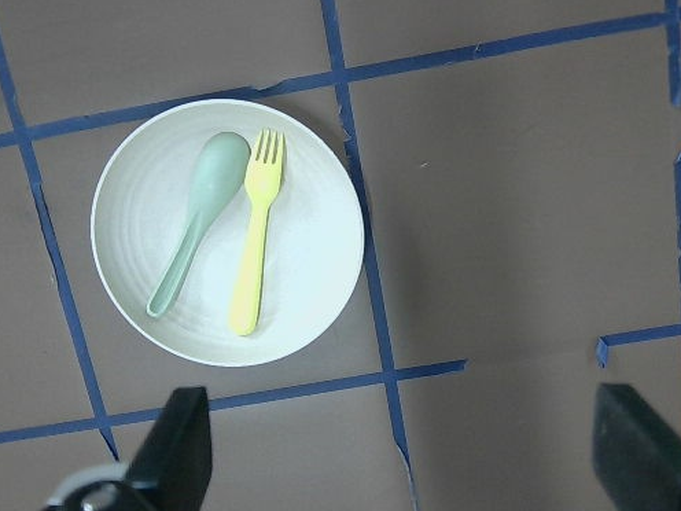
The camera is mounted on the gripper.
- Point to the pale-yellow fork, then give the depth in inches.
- (254, 236), 18.9 in
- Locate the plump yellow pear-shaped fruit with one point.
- I can't spot any plump yellow pear-shaped fruit.
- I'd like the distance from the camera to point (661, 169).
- 18.6 in
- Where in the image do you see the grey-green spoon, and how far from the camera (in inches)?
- (194, 223), 18.9 in
